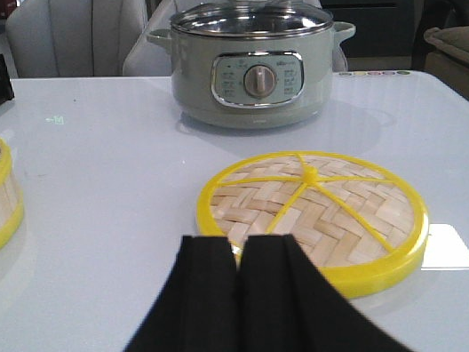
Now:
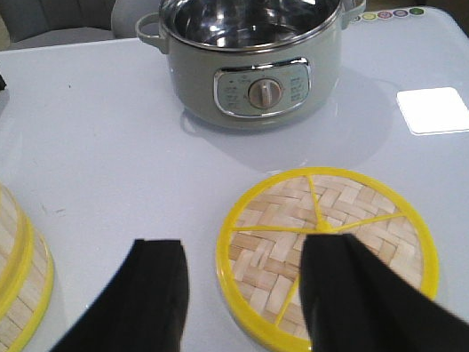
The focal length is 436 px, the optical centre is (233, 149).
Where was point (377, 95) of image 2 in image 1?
[367, 118]
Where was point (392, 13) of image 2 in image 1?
[380, 73]
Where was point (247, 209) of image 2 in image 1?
[233, 173]
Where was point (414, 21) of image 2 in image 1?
[401, 78]
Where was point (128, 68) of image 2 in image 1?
[133, 93]
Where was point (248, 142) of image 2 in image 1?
[240, 140]
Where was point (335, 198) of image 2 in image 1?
[323, 164]
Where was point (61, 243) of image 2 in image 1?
[37, 196]
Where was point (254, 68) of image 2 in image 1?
[250, 54]
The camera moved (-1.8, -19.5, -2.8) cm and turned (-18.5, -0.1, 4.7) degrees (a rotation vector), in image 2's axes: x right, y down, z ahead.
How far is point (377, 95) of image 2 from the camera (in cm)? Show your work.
Match in image 1: (367, 118)
Lens distortion: small
Without the rotation = (367, 118) rotated by (18.5, 0.1, -4.7) degrees = (370, -45)
Parallax in y = -45 − 95 = -140 px
Pixels from centre = -45 − 149 = -194 px
Depth = (focal length × move down − pixels from centre × move ahead) ÷ parallax = (436 × (-19.5) − (-194) × (-2.8)) ÷ (-140) = (-8502 − 543.2) ÷ (-140) = -9045.2 ÷ (-140) = 64.6 cm
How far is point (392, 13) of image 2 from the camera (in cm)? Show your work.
Match in image 1: (380, 73)
Lens distortion: small
Without the rotation = (380, 73) rotated by (18.5, 0.1, -4.7) degrees = (385, -101)
Parallax in y = -101 − 13 = -114 px
Pixels from centre = -101 − 149 = -250 px
Depth = (focal length × move down − pixels from centre × move ahead) ÷ parallax = (436 × (-19.5) − (-250) × (-2.8)) ÷ (-114) = (-8502 − 700) ÷ (-114) = -9202 ÷ (-114) = 80.7 cm
